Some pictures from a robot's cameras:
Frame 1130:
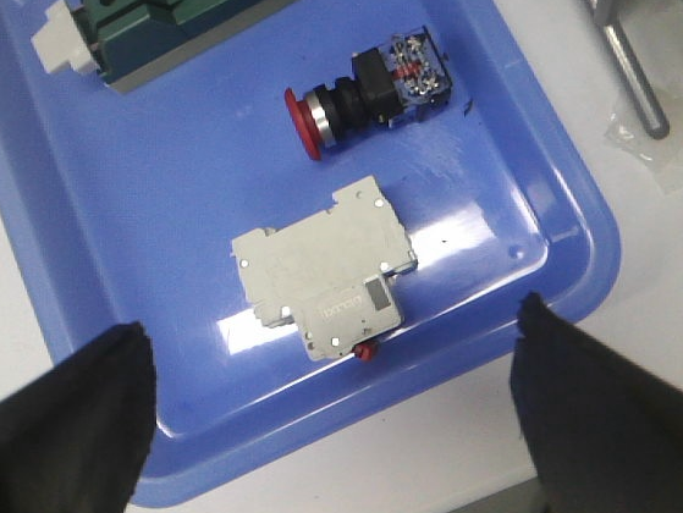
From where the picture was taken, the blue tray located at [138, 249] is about 0.319 m away.
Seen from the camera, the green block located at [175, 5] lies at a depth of 0.291 m.
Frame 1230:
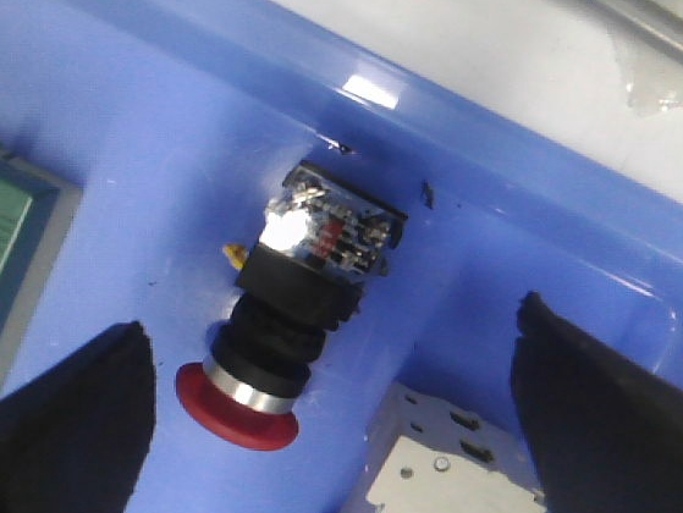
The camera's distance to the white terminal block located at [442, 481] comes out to 0.162 m.
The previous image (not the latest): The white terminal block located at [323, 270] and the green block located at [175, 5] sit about 0.153 m from each other.
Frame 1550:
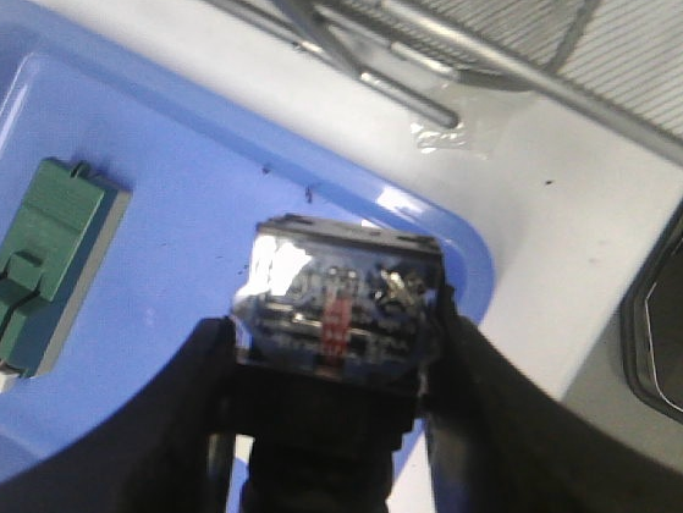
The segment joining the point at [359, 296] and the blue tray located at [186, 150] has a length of 0.258 m.
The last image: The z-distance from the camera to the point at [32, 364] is 0.340 m.
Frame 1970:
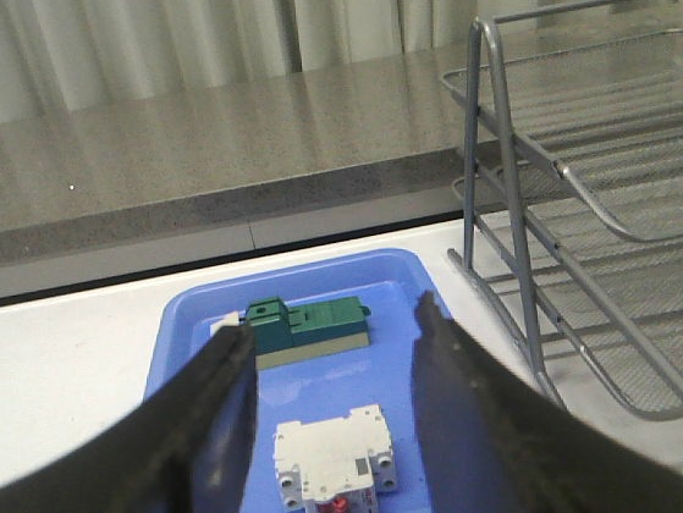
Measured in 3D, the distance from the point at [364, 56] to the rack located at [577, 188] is 0.874 m.
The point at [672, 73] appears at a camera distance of 0.602 m.
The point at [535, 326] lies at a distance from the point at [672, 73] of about 0.335 m.
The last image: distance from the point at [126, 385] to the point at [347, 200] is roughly 0.315 m
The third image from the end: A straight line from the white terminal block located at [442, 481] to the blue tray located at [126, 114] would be 0.141 m long.
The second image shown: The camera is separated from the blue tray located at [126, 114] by 0.184 m.
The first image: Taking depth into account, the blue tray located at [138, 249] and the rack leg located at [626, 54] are 0.258 m apart.
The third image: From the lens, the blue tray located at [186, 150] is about 0.341 m away.
